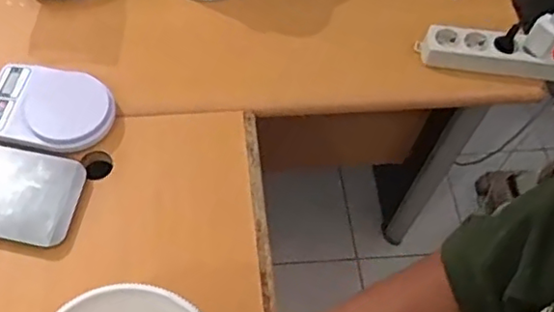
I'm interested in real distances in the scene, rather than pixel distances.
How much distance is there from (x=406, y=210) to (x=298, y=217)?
0.928 ft

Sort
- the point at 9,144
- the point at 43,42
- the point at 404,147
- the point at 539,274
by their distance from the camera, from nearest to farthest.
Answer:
the point at 539,274 < the point at 9,144 < the point at 43,42 < the point at 404,147

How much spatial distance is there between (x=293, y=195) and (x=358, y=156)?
20.9 centimetres

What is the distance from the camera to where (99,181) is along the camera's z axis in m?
0.860

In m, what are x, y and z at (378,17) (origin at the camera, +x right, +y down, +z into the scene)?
(0.166, -0.229, 1.080)

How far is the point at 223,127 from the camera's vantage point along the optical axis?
90.0 centimetres

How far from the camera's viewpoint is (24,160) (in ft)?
2.726

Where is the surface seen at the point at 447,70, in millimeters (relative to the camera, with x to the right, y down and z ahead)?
(263, -130, 1017)

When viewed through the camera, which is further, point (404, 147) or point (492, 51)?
point (404, 147)

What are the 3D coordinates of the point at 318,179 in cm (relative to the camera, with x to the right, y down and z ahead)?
(9.6, 6.1, 153.1)

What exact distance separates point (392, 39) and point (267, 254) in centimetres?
44.4

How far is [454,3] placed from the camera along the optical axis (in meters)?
1.109

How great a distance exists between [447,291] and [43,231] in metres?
0.552

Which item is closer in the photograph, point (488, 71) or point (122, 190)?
point (122, 190)

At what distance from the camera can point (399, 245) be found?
164.5 centimetres

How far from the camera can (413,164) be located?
1550 mm

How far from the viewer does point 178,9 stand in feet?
3.352

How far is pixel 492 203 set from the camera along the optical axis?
1.701 m

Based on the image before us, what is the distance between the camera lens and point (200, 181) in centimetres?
89.7

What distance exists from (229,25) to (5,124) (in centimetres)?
39.7

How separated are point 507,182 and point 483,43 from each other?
0.816 meters

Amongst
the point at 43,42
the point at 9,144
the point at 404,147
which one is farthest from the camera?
the point at 404,147

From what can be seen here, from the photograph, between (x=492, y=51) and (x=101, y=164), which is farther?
(x=492, y=51)
